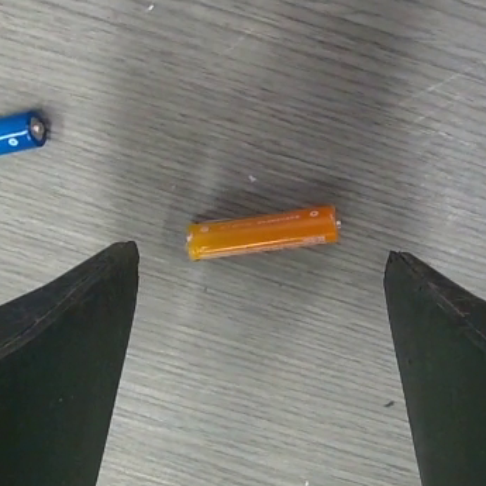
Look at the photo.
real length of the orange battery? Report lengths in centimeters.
4.2 centimetres
